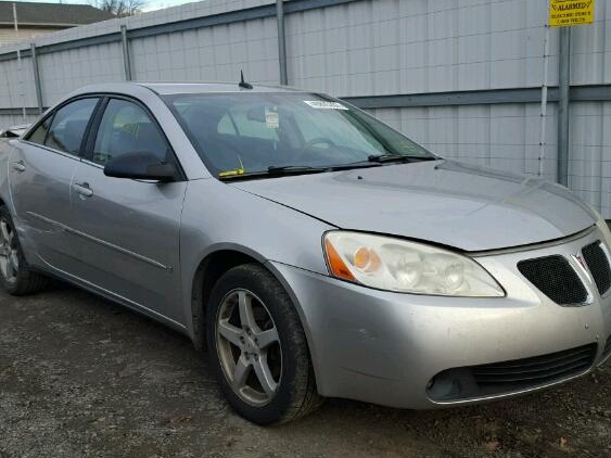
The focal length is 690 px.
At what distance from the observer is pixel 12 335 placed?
14.9ft

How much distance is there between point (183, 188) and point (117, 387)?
113cm

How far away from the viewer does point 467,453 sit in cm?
289

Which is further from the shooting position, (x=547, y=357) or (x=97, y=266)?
(x=97, y=266)

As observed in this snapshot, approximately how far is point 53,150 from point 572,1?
13.6ft

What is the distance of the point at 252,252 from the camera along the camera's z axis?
2965mm

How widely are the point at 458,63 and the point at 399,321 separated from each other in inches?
183

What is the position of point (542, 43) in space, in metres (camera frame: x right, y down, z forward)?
(2.06, -1.61, 6.01)

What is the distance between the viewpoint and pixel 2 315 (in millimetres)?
5000

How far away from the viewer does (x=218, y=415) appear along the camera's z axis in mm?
3308

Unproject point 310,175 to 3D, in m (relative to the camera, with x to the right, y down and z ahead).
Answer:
(0.03, -0.27, 3.46)

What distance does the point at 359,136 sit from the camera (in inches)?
165

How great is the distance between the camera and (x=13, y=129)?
6132mm

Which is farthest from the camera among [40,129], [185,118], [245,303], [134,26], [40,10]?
[40,10]

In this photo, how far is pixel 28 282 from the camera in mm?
5290

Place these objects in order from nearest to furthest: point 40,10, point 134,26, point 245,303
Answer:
point 245,303, point 134,26, point 40,10

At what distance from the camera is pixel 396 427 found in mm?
3130

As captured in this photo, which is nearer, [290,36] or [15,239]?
[15,239]

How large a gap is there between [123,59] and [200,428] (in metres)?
9.04

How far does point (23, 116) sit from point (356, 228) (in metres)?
13.7

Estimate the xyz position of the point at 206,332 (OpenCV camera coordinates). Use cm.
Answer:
(-48, 50, 337)

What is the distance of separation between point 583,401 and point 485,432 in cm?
64

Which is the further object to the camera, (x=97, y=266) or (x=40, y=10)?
(x=40, y=10)
